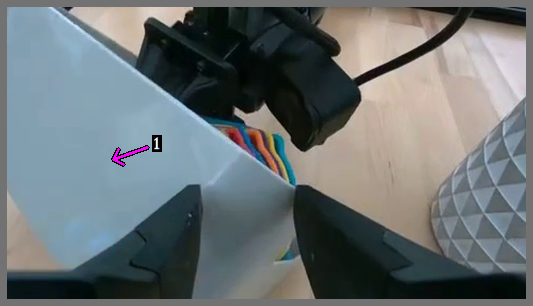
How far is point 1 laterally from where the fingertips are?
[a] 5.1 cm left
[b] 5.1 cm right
[a]
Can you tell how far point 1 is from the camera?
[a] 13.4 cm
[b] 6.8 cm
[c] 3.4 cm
[a]
